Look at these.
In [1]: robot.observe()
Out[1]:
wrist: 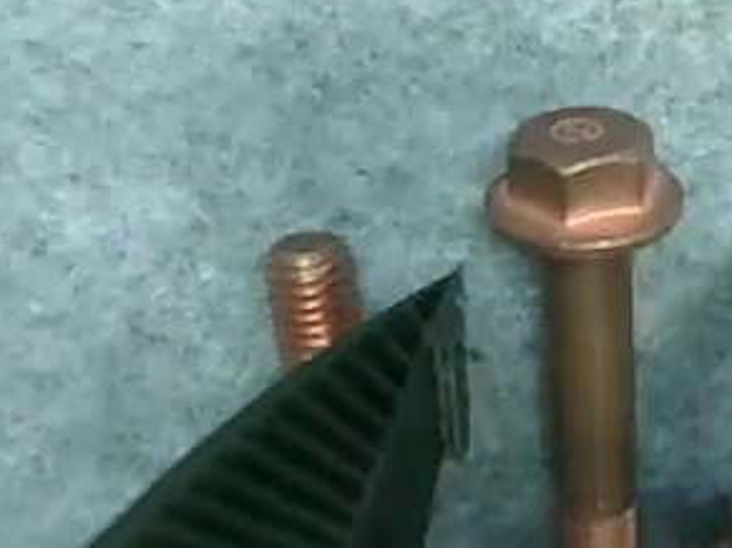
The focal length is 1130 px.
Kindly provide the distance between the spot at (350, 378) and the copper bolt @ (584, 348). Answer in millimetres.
26 millimeters
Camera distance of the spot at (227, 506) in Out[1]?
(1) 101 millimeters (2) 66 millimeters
1
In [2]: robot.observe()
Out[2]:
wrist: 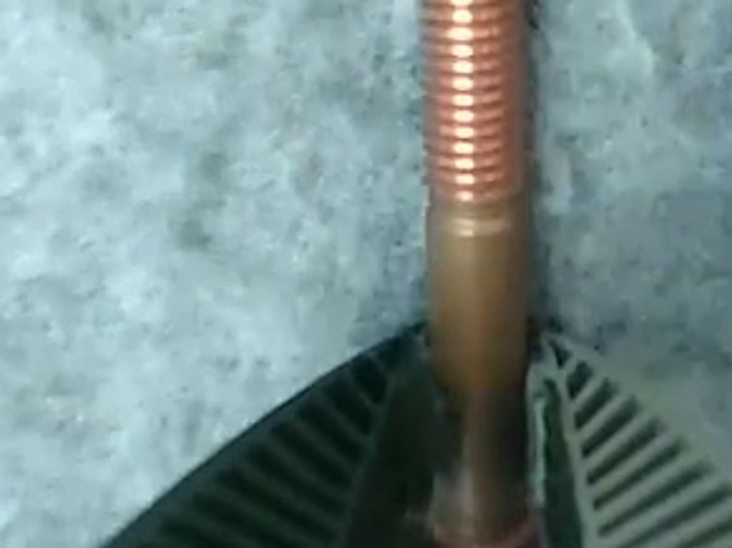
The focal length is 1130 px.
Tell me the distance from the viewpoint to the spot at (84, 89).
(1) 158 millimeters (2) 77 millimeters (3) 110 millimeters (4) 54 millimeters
3
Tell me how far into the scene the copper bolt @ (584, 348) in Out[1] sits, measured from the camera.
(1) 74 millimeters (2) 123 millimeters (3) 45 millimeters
2
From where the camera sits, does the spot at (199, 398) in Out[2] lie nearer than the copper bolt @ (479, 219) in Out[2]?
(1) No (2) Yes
1
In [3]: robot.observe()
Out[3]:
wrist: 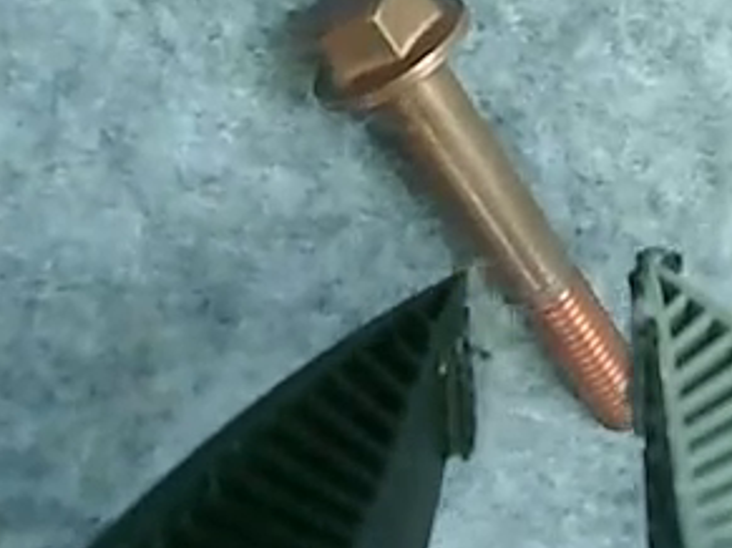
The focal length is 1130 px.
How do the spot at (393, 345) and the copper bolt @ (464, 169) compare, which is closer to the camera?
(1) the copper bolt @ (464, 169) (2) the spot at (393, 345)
2
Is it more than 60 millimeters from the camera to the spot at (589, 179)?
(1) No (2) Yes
2
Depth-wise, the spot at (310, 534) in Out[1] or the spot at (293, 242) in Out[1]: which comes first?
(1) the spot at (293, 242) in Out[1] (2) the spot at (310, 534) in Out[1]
2
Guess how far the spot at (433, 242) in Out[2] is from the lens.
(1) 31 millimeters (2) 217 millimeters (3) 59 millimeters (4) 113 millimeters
4
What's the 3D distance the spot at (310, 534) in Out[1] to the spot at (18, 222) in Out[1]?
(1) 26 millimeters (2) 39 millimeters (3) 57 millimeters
3
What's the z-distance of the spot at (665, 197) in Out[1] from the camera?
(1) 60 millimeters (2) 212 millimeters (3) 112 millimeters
3
